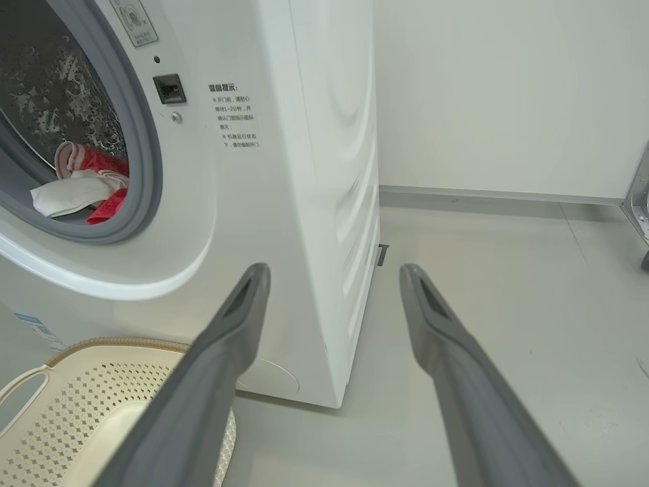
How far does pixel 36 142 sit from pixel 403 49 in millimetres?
648

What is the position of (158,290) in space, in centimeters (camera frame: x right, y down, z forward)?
(-20.3, 5.6, 39.8)

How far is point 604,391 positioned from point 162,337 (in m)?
0.653

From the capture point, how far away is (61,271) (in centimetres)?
44.6

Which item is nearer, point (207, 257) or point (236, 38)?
point (236, 38)

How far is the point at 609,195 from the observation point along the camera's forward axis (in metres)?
0.737

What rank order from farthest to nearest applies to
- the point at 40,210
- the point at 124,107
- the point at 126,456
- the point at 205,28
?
the point at 40,210 → the point at 124,107 → the point at 205,28 → the point at 126,456

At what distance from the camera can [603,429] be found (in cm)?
43.0

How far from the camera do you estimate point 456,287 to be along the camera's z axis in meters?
0.686

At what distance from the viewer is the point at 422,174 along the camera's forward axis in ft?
2.710

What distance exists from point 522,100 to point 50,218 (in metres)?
0.822

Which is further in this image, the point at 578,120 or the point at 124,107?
the point at 578,120

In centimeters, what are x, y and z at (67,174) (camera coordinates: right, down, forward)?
(-35.3, -9.6, 45.1)

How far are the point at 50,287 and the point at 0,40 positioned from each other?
322mm

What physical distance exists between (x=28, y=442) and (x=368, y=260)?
1.930ft

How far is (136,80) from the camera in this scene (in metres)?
0.265

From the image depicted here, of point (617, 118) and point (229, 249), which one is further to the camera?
point (617, 118)

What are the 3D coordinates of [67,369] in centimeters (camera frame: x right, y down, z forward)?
(-37.5, 18.3, 45.9)

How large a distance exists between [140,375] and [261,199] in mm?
397

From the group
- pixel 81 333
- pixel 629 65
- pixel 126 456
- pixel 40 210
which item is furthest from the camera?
pixel 629 65

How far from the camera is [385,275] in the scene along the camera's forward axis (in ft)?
2.414

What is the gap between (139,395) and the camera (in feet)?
1.692

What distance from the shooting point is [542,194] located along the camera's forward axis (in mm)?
777
